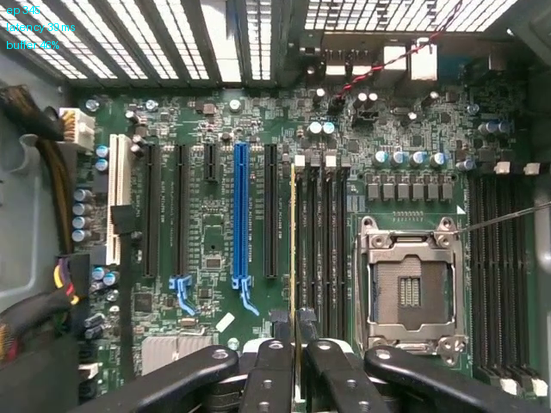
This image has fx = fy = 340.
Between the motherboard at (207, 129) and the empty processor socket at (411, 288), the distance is 18 cm.
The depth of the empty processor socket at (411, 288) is 23 cm.
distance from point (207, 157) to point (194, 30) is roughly 8 cm
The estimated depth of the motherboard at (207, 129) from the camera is 24 cm.
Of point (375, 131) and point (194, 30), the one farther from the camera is point (375, 131).
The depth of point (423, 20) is 20 cm.
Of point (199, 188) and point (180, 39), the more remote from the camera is point (199, 188).
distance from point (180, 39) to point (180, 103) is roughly 6 cm
